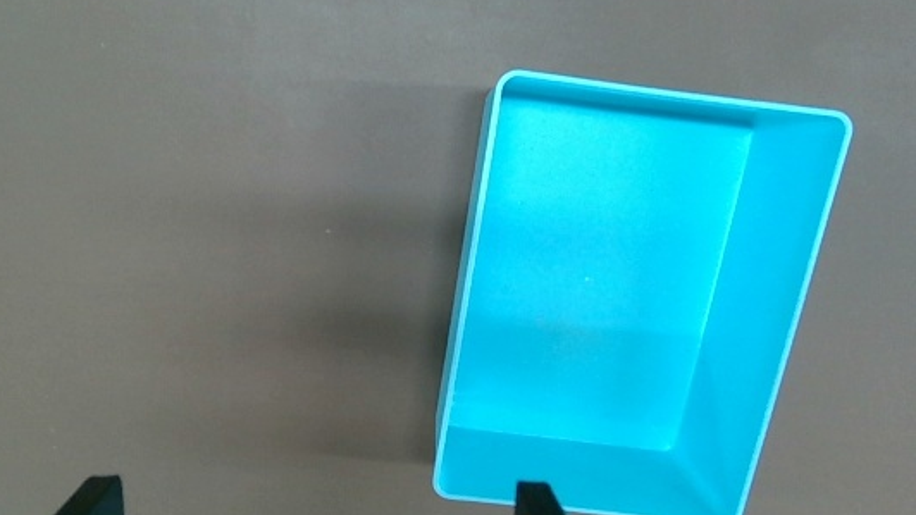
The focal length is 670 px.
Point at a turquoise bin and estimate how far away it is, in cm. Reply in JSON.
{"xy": [646, 228], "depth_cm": 55.7}
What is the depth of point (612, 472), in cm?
56.1
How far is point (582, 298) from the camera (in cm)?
57.3
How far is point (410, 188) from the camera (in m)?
0.55
